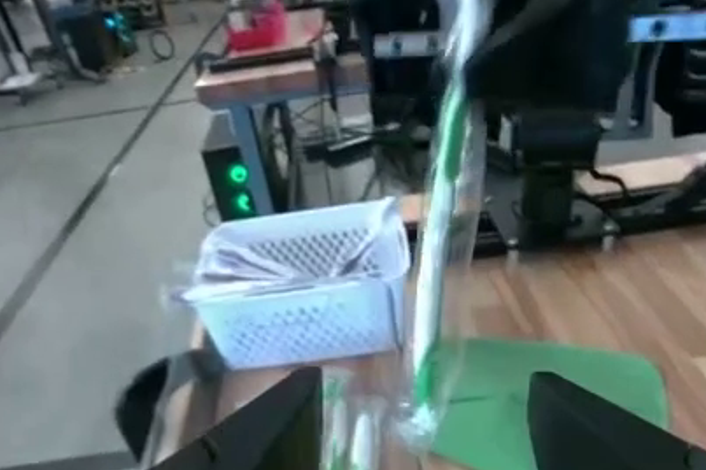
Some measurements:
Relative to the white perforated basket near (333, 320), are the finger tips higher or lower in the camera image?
Lower.
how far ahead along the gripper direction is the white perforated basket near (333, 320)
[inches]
Roughly 14.2 in.
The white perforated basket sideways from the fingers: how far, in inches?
Left 2.0 in.
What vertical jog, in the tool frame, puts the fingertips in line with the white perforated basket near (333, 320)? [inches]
Down 4.9 in.
